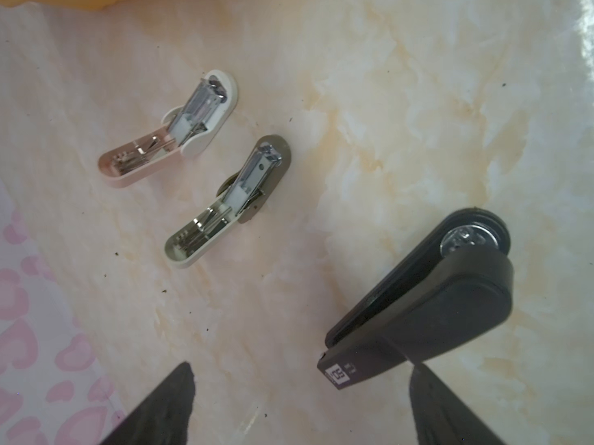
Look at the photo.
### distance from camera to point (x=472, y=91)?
The camera is 14 centimeters from point (x=472, y=91).

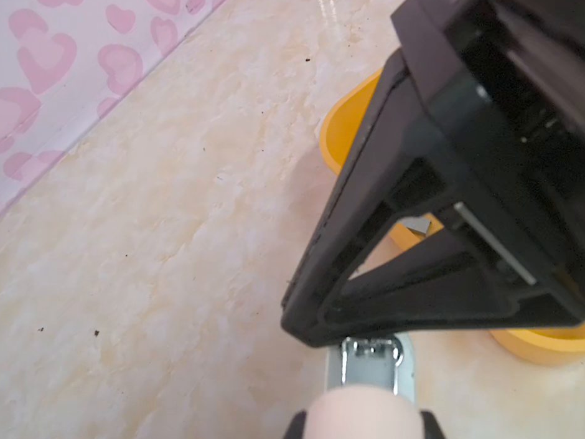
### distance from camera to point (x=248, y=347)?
The camera is 32 centimeters from point (x=248, y=347).

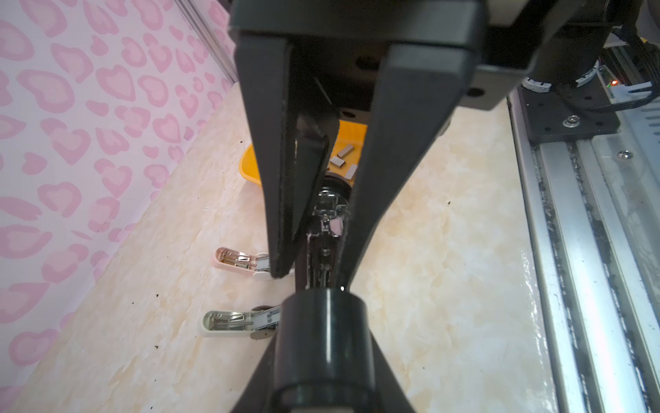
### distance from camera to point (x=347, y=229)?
The camera is 7 centimeters from point (x=347, y=229).

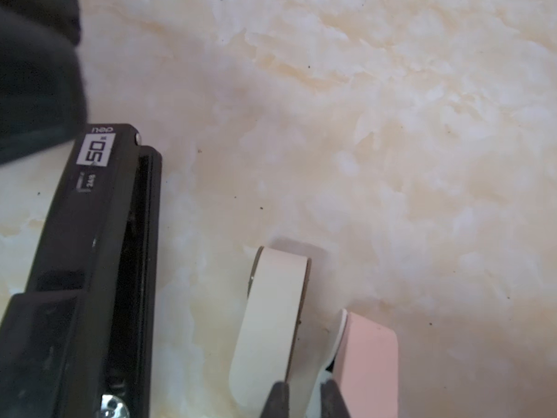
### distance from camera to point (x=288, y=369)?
The camera is 12 centimeters from point (x=288, y=369).

